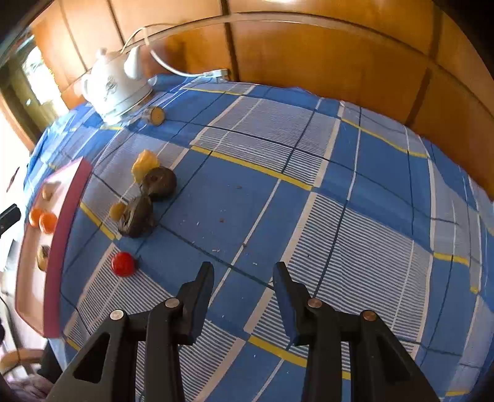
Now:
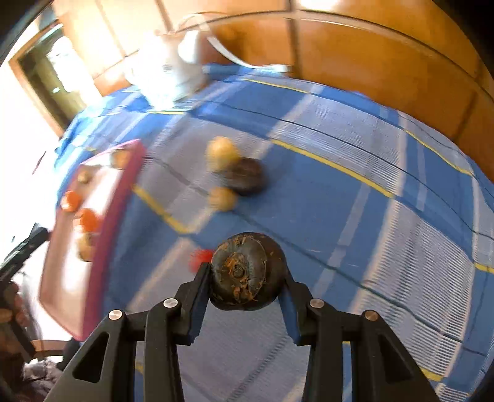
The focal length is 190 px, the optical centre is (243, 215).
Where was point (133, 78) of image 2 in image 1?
[87, 95]
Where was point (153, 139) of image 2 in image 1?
[98, 156]
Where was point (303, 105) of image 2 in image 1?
[233, 108]
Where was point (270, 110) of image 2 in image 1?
[199, 117]
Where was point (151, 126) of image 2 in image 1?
[99, 142]
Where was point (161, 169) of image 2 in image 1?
[100, 183]
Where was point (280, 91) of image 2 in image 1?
[214, 96]
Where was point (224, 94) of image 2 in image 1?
[161, 105]
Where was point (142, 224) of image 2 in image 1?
[83, 234]
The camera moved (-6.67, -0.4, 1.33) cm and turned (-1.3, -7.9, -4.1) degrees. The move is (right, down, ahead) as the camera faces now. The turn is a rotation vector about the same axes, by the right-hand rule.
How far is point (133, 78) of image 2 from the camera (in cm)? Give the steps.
Match in image 1: (87, 95)
Lens distortion: too large to triangulate
Depth by eye: about 33.3 cm
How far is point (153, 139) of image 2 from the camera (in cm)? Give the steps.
Match in image 1: (98, 156)
Lens distortion: too large to triangulate
Depth by eye: about 29.3 cm
